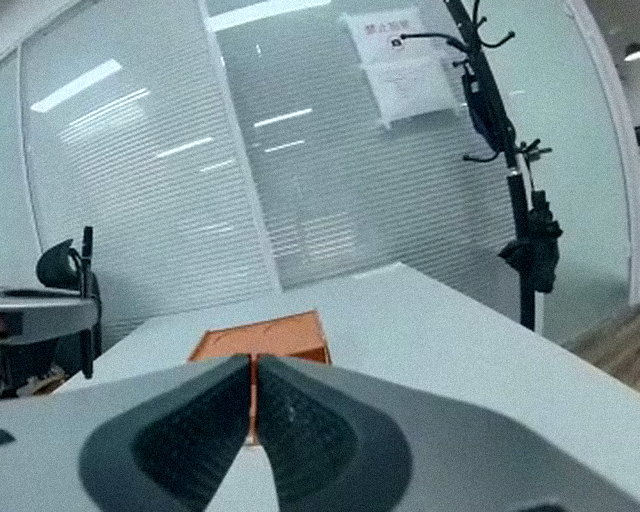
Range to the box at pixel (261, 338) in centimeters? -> 49.7 cm
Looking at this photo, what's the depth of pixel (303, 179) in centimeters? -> 94.6 cm
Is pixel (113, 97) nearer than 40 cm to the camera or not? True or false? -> false
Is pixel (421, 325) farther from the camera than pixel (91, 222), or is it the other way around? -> pixel (91, 222)
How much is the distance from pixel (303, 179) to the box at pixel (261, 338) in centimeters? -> 62.5 cm
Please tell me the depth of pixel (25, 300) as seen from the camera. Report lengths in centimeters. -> 13.1 cm
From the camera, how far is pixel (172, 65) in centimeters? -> 79.8 cm
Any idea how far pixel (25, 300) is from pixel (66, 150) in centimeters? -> 121.6 cm
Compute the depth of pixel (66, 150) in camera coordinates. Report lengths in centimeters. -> 79.8 cm
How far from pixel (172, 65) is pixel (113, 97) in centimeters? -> 30.1 cm
